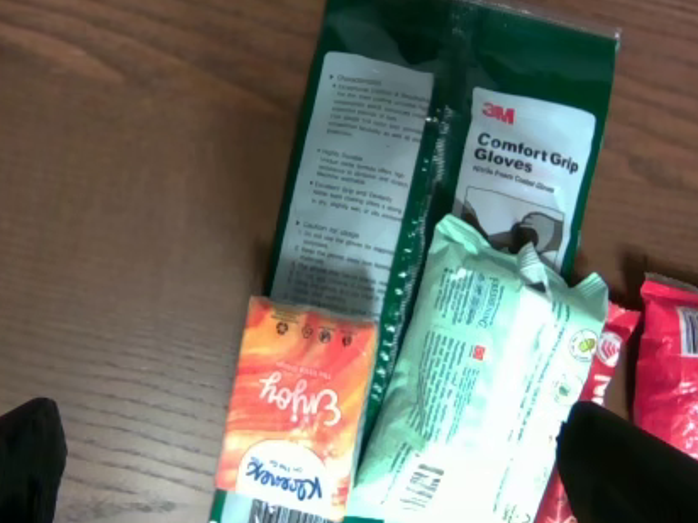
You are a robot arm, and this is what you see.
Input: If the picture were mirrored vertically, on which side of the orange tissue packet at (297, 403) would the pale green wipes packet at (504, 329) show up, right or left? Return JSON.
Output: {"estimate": "right"}
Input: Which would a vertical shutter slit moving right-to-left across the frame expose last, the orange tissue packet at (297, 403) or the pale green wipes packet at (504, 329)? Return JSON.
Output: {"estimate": "the orange tissue packet"}
